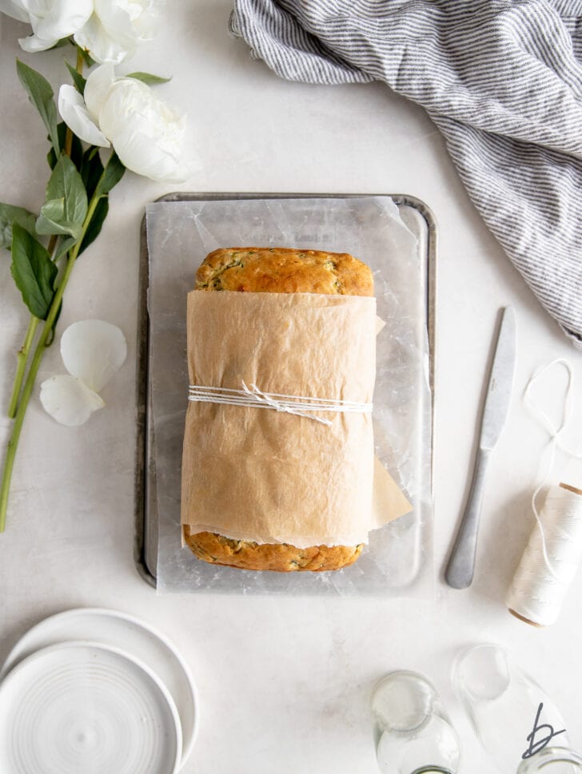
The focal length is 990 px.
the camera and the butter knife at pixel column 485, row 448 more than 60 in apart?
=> No
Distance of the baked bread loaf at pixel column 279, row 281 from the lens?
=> I'd say 68.2 cm.
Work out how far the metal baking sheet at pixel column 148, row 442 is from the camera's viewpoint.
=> 77.7 cm or so.
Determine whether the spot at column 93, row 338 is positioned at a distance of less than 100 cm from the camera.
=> Yes
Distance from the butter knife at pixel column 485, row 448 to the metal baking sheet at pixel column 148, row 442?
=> Just about 26.4 cm.
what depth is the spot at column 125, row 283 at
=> Approximately 78.6 cm.
